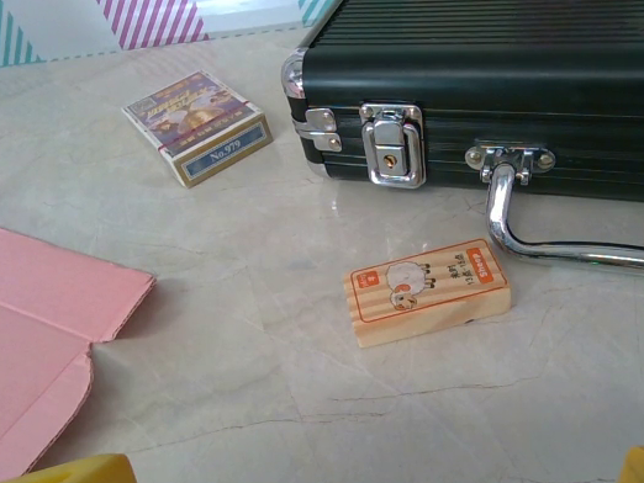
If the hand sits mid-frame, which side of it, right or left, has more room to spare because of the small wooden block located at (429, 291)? left
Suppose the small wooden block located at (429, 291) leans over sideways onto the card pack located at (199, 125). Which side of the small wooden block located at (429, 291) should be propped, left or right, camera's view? left
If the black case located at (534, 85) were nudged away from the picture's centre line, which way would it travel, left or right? right
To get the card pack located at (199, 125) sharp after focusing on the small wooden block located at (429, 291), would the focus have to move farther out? yes
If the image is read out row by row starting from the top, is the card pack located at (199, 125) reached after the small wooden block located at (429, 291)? no
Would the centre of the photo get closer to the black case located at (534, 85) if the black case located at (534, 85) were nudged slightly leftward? yes
